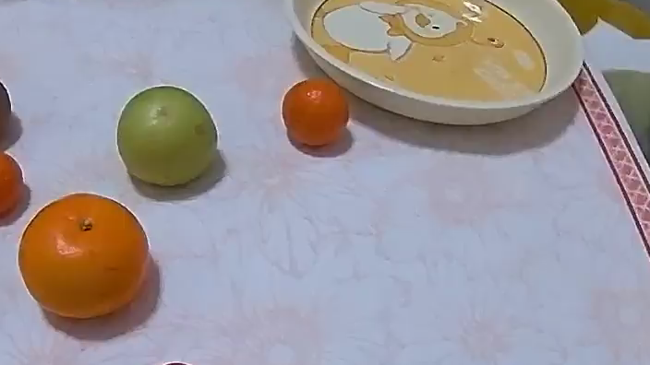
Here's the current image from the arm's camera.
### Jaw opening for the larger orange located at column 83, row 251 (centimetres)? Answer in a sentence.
Side to side, the width of the larger orange located at column 83, row 251 is about 5.9 centimetres.

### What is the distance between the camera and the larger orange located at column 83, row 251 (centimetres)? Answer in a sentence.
The z-distance from the camera to the larger orange located at column 83, row 251 is 28.7 centimetres.

